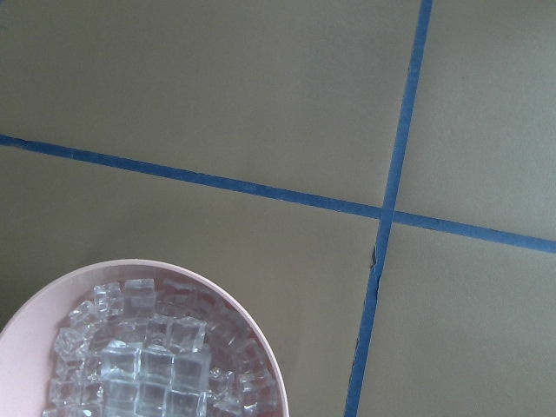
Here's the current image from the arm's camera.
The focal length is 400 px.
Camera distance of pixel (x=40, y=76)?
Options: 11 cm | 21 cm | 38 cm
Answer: 38 cm
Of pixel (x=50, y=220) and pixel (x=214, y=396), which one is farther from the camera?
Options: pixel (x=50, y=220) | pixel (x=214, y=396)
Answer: pixel (x=50, y=220)
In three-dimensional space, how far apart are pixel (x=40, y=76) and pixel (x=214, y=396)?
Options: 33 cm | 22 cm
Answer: 33 cm
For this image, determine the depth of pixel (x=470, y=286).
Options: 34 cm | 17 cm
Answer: 34 cm
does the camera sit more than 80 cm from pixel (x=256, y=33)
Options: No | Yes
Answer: No
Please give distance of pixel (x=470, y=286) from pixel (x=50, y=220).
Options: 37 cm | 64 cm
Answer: 37 cm
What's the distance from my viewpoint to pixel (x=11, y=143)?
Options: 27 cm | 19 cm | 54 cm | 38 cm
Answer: 38 cm
